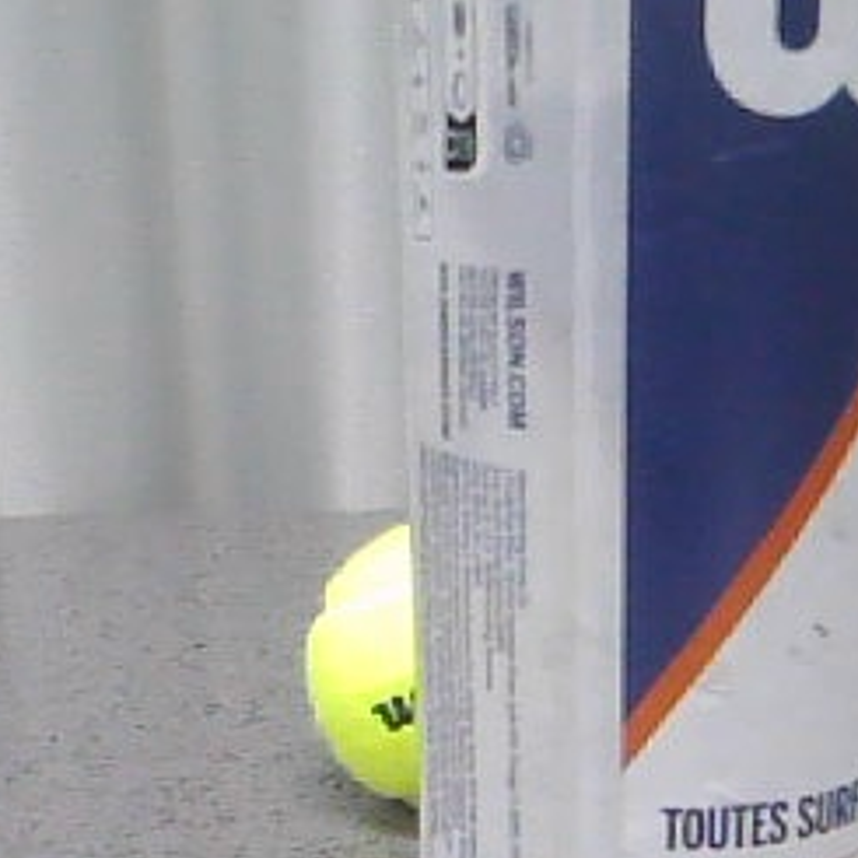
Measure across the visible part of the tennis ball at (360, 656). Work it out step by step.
Physical span ≈ 5.5 cm
Endpoints: (356, 549), (367, 791)
Span in the image = √((367 − 356)² + (791 − 549)²) = 242 px
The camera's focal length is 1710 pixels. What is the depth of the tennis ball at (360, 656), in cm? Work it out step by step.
Distance from the camera = focal length × physical span / span in the image = 1710 × 5.5 / 242 = 38.9 cm
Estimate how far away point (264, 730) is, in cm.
45.1
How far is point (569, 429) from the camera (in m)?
0.212
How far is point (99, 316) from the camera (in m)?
0.658
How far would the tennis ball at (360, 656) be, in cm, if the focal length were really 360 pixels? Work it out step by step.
Distance from the camera = focal length × physical span / span in the image = 360 × 5.5 / 242 = 8.2 cm
